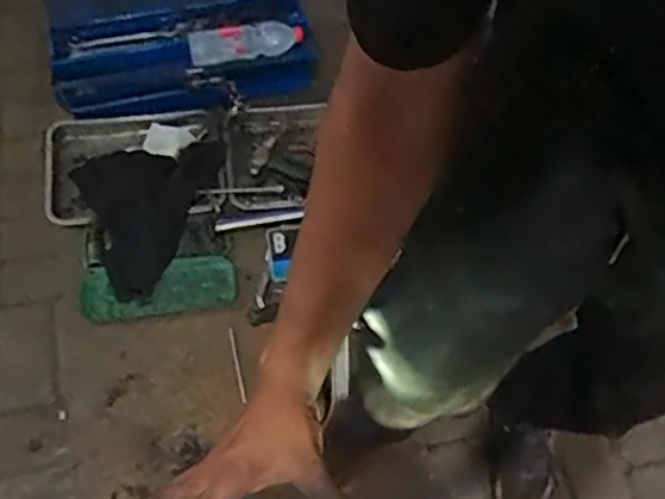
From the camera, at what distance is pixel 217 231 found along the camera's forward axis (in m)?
1.440

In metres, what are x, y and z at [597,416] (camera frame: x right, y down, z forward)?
(0.354, 0.222, 0.959)

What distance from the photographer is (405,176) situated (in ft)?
1.714

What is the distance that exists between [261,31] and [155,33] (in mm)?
261

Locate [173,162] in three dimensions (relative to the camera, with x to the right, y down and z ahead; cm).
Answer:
(-32.7, -17.8, 150.6)

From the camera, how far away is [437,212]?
60.0 cm

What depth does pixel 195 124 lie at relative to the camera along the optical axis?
160.8 centimetres

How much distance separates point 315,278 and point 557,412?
57.4 centimetres

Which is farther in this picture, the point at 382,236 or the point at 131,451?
the point at 131,451

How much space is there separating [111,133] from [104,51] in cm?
16.7

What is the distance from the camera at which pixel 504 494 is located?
3.906 feet

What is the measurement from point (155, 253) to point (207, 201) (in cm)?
15.1

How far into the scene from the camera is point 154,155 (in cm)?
151.6

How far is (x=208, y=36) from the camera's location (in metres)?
1.457

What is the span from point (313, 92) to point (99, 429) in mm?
918

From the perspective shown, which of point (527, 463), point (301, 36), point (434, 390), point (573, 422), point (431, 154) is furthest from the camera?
point (301, 36)

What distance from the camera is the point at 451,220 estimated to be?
60.1cm

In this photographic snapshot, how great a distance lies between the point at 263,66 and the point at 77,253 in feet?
1.830

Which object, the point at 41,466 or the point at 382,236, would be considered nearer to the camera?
the point at 382,236

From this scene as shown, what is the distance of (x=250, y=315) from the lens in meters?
1.390

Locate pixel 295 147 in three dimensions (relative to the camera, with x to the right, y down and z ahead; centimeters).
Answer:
(-7.9, -21.9, 156.2)

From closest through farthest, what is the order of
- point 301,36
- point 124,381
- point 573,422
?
point 573,422, point 124,381, point 301,36
